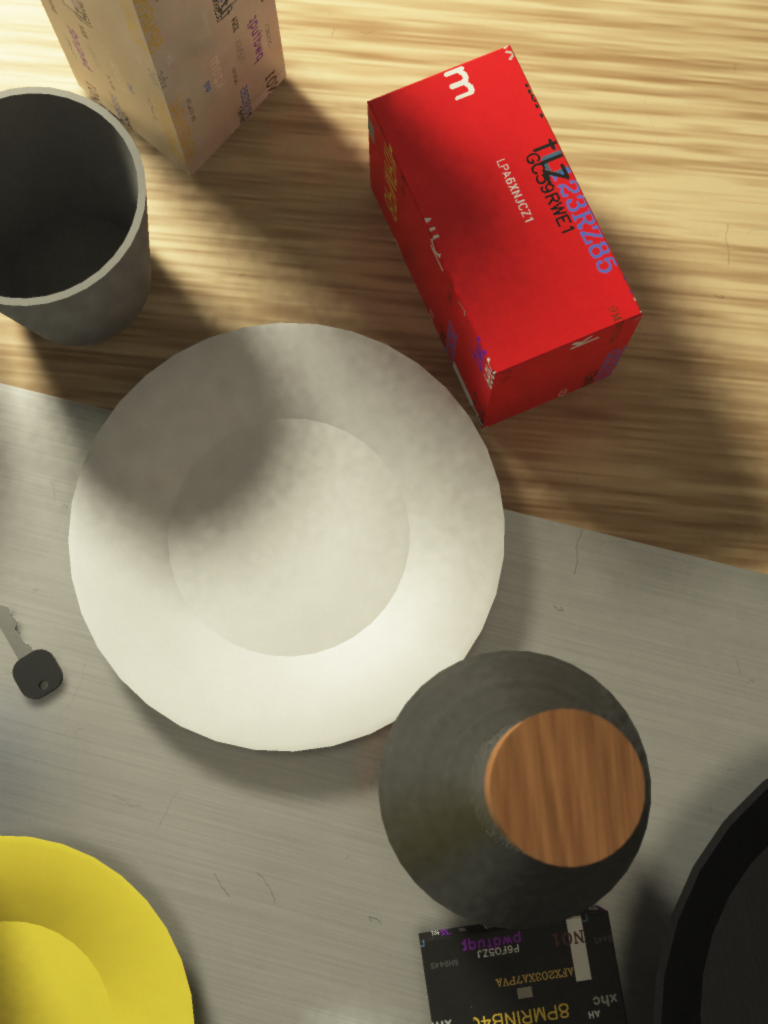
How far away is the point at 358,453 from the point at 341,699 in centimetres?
10.7

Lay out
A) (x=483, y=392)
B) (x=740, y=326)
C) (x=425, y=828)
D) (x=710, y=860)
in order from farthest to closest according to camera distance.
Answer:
(x=740, y=326), (x=483, y=392), (x=710, y=860), (x=425, y=828)

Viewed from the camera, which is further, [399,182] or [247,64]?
[247,64]

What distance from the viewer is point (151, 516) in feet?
1.863

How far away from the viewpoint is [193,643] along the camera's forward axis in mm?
556

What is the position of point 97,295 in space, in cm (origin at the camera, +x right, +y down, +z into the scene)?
(-11.3, -8.5, 52.2)

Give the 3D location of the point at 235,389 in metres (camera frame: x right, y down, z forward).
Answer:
(-0.065, -0.053, 0.575)

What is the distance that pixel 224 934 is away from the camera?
0.540 m

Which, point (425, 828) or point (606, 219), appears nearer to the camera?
point (425, 828)

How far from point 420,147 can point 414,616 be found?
0.191m

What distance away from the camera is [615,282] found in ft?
1.681

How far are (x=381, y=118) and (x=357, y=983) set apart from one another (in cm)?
34.7

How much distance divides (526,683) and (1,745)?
291 millimetres

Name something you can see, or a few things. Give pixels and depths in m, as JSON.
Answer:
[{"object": "bottle", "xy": [530, 786], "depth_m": 0.256}, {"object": "key", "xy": [30, 661], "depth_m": 0.560}]

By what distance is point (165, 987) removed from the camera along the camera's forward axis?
0.522 metres

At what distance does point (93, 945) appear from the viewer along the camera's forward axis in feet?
1.747

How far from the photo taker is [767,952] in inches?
20.97

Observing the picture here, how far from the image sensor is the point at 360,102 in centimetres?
61.4
